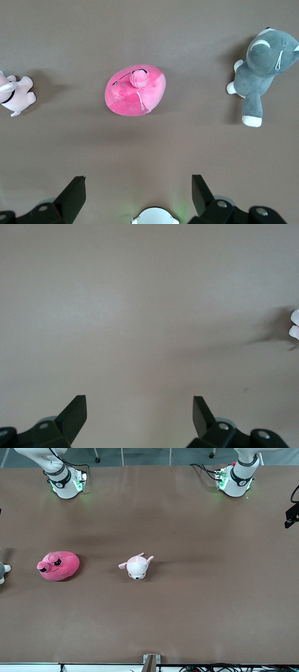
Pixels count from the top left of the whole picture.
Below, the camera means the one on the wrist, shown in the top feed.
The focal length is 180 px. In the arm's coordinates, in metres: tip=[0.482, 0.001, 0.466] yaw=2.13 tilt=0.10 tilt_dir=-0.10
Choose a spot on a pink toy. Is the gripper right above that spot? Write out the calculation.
Pink toy: pixel (135, 89)
Spot straight below the gripper: (153, 108)
Gap right in the picture ≈ -0.043 m
Gap up in the picture ≈ 0.059 m
Picture right, in the arm's axes = (cos(yaw), sin(yaw)) = (cos(2.13), sin(2.13)) = (-0.531, 0.848)
Picture up, in the arm's axes = (-sin(yaw), cos(yaw)) = (-0.848, -0.531)
Move = gap right · picture right + gap up · picture up = -0.043 · (-0.531, 0.848) + 0.059 · (-0.848, -0.531) = (-0.027, -0.068) m
New position = tip + move = (0.482, 0.001) + (-0.027, -0.068) = (0.455, -0.067) m
Length of the move = √((-0.027)² + (-0.068)²) = 0.073 m
Lined up (within 0.02 m)? 0.073 ≥ 0.02, so no
